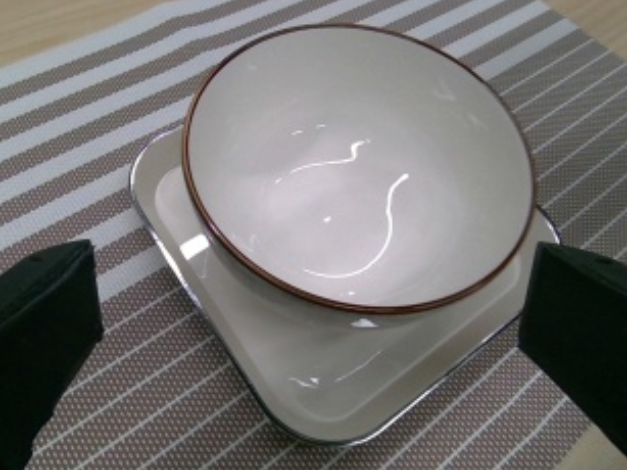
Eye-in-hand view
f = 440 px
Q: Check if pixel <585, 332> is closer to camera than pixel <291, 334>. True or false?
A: true
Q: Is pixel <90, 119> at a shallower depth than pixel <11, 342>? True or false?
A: false
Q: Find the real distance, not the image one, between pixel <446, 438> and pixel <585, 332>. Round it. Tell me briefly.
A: approx 4in
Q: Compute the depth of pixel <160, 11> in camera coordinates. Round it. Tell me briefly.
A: About 10in from the camera.
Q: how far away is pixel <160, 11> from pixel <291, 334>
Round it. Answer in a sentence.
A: I get 8in.
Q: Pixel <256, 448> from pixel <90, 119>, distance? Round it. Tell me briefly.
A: Roughly 7in in a straight line.
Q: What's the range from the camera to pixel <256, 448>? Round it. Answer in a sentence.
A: The depth is 6in.
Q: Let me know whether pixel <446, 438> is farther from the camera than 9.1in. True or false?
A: false
